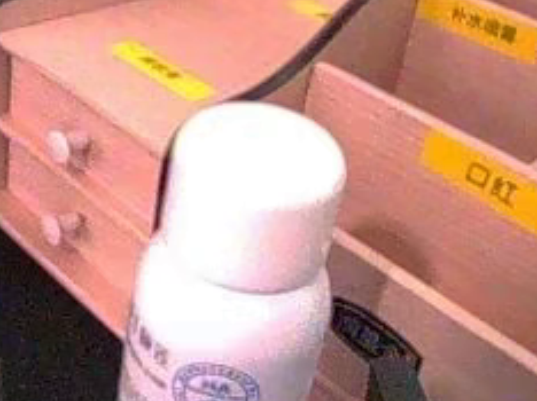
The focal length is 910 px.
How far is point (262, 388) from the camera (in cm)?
18.6
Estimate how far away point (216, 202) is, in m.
0.175
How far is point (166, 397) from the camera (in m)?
0.192
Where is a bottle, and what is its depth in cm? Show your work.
Position in the image: (232, 301)
Edge pixels: (127, 331), (314, 365)
Size in the image = √((314 − 127)² + (365 − 331)²) = 190 px
Real size ≈ 4.0 cm
Distance from the camera = focal length × real size ÷ size in the image = 910 × 4.0 ÷ 190 = 19.2 cm
